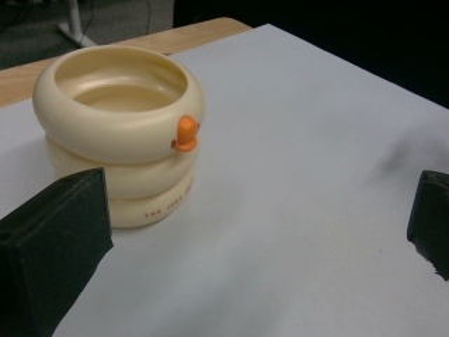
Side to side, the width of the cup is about 0.104 m.
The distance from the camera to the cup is 0.162 m.
